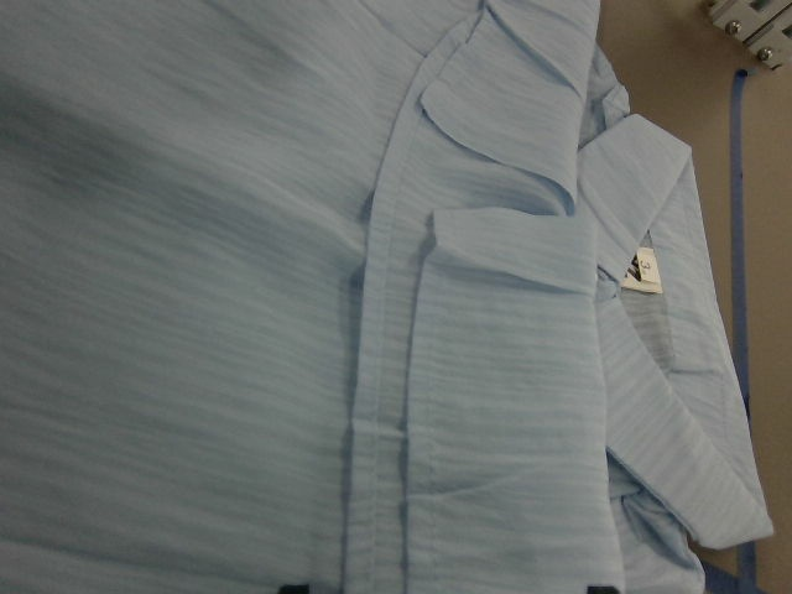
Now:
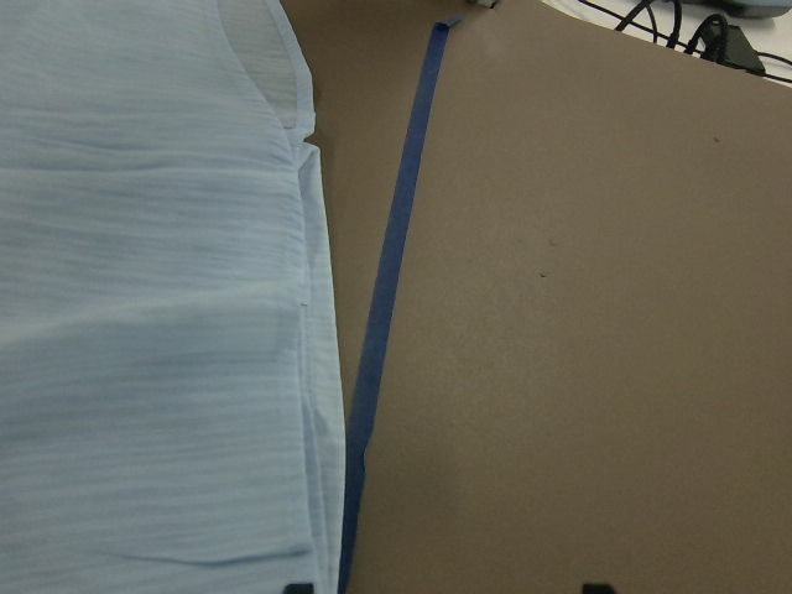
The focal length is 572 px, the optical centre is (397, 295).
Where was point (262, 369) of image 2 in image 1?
[681, 317]
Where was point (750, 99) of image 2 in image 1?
out of view
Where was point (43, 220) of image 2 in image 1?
[527, 141]
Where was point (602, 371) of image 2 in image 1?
out of view
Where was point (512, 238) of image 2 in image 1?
out of view
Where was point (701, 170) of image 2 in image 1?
out of view
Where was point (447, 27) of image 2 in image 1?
[743, 74]
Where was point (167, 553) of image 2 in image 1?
[660, 445]
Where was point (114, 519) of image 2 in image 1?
[618, 407]
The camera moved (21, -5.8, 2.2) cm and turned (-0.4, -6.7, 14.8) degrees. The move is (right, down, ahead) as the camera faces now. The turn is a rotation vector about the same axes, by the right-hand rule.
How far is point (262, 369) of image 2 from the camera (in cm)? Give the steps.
Same point in image 1: (681, 317)
Lens distortion: small
Corrected for the turn = (681, 317) rotated by (0.4, 6.7, -14.8) degrees = (765, 227)
Disparity in x = 765 − 262 = 503 px
Pixels from centre = 765 − 397 = 368 px
Depth = (focal length × move right − pixels from centre × move ahead) ÷ disparity = (572 × 21 − 368 × 2.2) ÷ 503 = (12012 − 809.6) ÷ 503 = 11202.4 ÷ 503 = 22.3 cm
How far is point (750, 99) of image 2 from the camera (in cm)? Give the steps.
Same point in image 1: out of view, so can't triangulate
Depth by eye ≈ 38.8 cm
